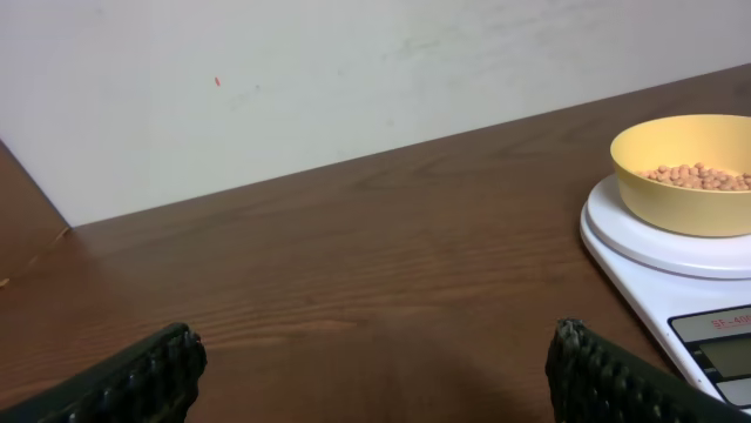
Distance from the claw tips to the small round pale-yellow plastic bowl @ [708, 139] is estimated at 35.3 centimeters.
